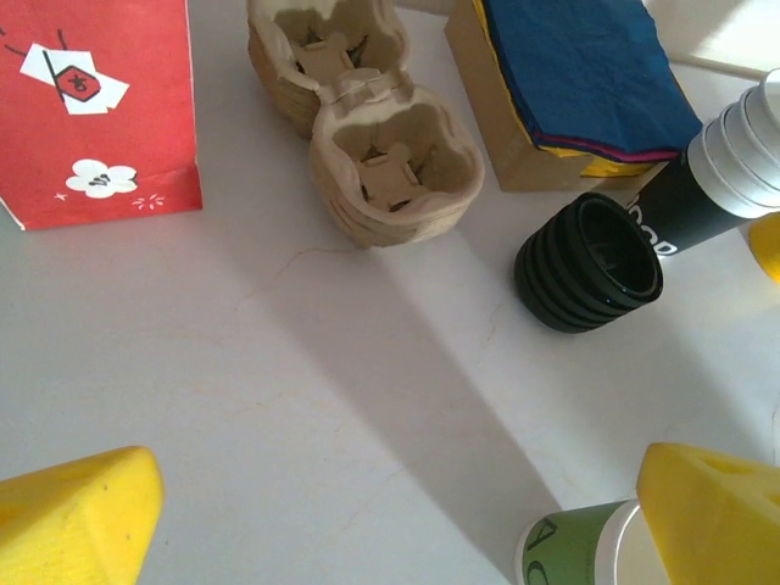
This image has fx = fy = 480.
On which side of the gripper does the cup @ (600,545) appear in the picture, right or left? Right
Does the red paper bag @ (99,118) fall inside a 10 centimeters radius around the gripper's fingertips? No
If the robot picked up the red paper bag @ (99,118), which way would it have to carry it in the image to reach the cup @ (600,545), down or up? Down
